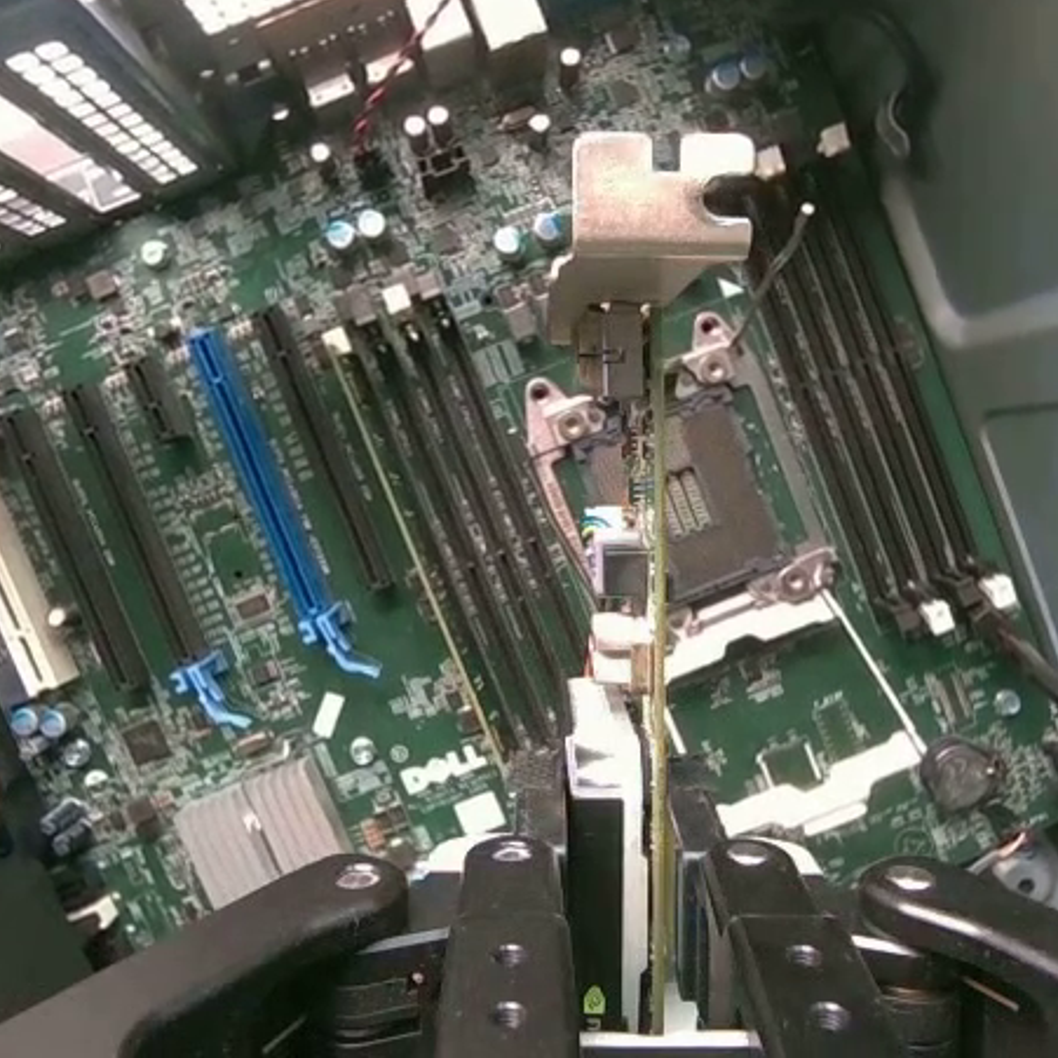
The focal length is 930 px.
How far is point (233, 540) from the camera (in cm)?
28.3
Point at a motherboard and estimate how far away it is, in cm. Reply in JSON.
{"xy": [280, 566], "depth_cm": 27.6}
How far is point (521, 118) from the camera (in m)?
0.278
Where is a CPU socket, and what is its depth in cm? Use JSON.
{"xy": [730, 496], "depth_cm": 28.6}
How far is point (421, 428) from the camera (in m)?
0.279
